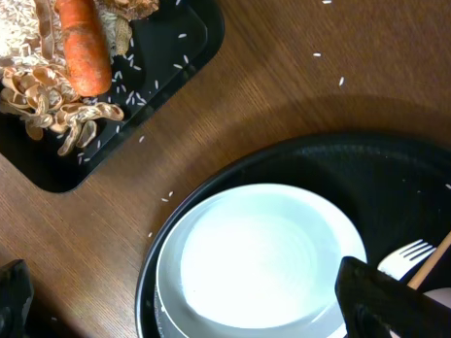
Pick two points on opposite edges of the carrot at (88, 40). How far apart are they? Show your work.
Real span ≈ 2.9 cm
Endpoints: (63, 44), (105, 38)
Apparent span = √((105 − 63)² + (44 − 38)²) = 42 px
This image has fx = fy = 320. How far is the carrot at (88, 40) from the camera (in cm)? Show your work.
Distance from the camera = focal length × real span ÷ apparent span = 320 × 2.9 ÷ 42 = 22.1 cm
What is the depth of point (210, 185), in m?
0.267
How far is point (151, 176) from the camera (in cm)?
28.3
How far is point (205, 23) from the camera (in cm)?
24.3
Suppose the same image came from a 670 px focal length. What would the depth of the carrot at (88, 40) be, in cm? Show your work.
Distance from the camera = focal length × real span ÷ apparent span = 670 × 2.9 ÷ 42 = 46.3 cm
